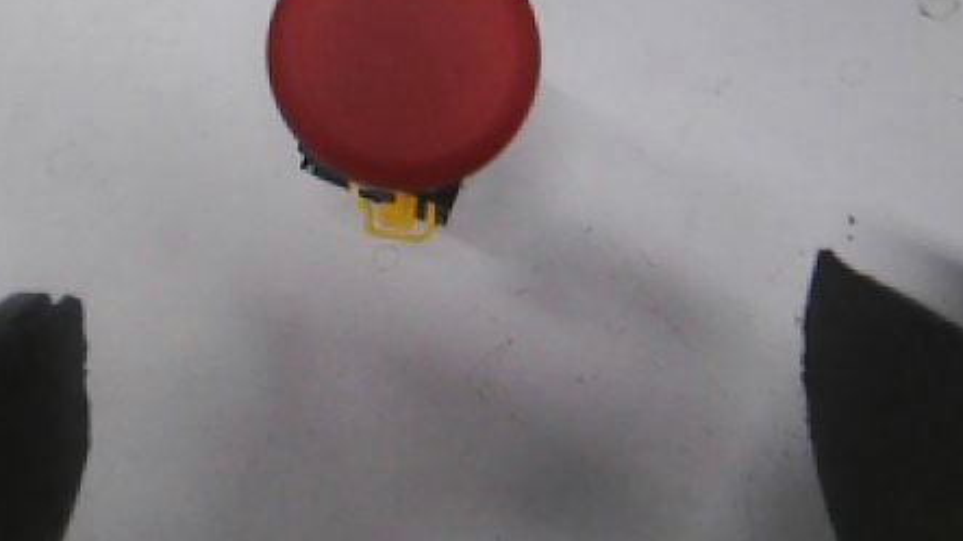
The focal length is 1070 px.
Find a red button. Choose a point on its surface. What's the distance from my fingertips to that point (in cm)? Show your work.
Where the fingertips would meet: at (439, 421), depth ~ 11.6 cm
Red button: at (405, 29), depth ~ 14.9 cm
Forward = object depth - fingertip depth = 14.9 - 11.6 = 3.3 cm
Right of the fingertips ~ -0.5 cm
Down from the fingertips ~ -4.5 cm
Total distance = sqrt(forward**2 + right**2 + down**2) = sqrt(3.3**2 + (-0.5)**2 + (-4.5)**2) = 5.6 cm
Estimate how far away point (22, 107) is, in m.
0.221
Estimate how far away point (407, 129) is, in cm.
14.7
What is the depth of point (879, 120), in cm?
22.4
